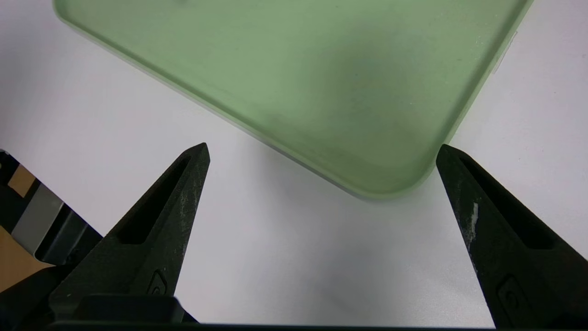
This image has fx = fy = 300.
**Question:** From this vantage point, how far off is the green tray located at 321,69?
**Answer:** 21.7cm

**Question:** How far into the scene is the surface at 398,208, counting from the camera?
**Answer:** 19.4cm

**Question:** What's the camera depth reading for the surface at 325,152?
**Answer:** 20.9cm

